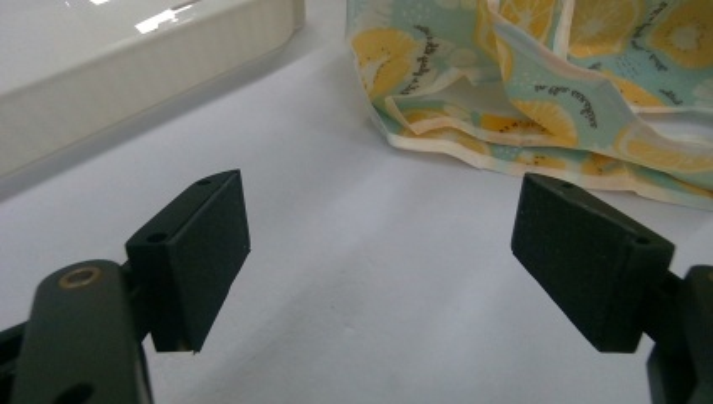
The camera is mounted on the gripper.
What's the distance to the cloth at (545, 83) from the camera position? Use meters.
=> 0.16 meters
Check whether pixel (310, 377) lies at a greater depth than pixel (313, 248).
=> no
If I'm looking through this camera, how far away is pixel (286, 221)? Use meters.
=> 0.16 meters
Please tell me the depth of pixel (298, 243) as seen from the camera. Use meters.
=> 0.16 meters
Depth of pixel (158, 325) from the viewer? Use meters.
=> 0.07 meters
how far away is pixel (221, 21) from the camera in this shot
Use meters.
=> 0.18 meters
How far is pixel (486, 266) from me, looking through this camera? Use meters.
=> 0.16 meters
